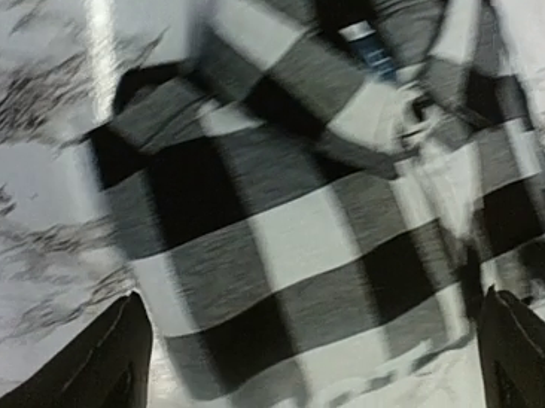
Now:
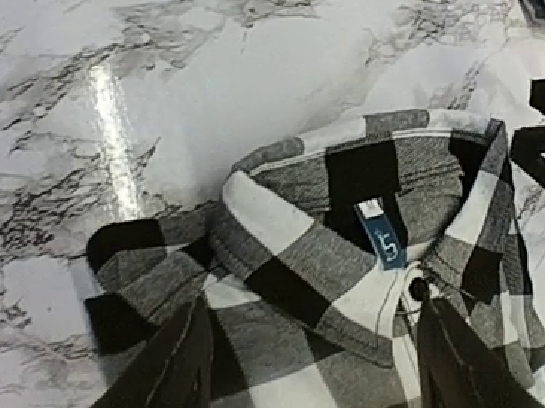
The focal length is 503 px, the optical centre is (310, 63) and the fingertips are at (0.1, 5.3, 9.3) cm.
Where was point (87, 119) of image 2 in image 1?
[93, 4]
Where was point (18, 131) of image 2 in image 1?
[22, 11]
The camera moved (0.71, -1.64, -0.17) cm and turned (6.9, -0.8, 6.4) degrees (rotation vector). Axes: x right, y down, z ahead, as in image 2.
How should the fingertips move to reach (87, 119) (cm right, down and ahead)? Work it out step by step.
Match in image 1: (93, 4)
Lens distortion: too large to triangulate
Estimated depth ≈ 22.5 cm
Right of the camera ≈ -10.7 cm
Down from the camera ≈ 2.7 cm
Offset = (right, down, depth) - fingertips = (-10.7, 2.7, 22.5) - (0.1, 5.3, 9.3) = (-10.8, -2.6, 13.2) cm
Would the fingertips close on that exact spot? no
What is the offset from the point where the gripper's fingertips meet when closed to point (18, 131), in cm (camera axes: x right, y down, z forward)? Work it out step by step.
Match in image 1: (22, 11)
Lens distortion: too large to triangulate
Estimated depth ≈ 20.9 cm
Right of the camera ≈ -13.8 cm
Down from the camera ≈ 3.2 cm
Offset = (right, down, depth) - fingertips = (-13.8, 3.2, 20.9) - (0.1, 5.3, 9.3) = (-13.9, -2.1, 11.6) cm
Would the fingertips close on that exact spot? no
